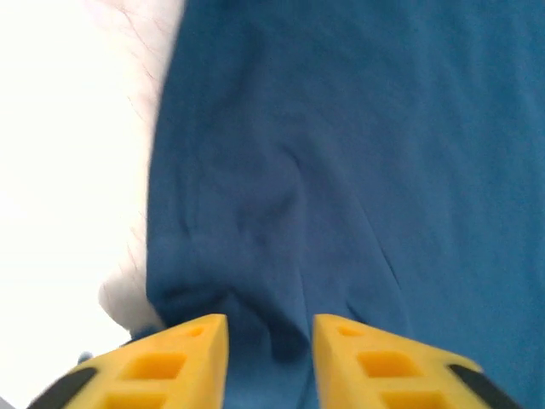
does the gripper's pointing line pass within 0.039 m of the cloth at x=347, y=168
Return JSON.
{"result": false}
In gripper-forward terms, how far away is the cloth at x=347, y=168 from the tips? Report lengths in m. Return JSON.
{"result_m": 0.131}
